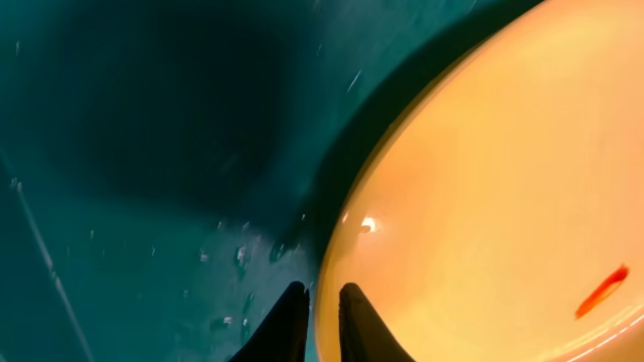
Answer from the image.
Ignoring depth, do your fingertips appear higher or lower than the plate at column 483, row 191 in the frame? In the frame, the fingertips appear lower than the plate at column 483, row 191.
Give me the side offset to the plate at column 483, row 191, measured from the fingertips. 52 millimeters right, approximately.
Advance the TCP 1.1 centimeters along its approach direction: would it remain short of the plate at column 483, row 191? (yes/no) yes
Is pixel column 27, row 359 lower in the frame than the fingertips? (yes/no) Yes.
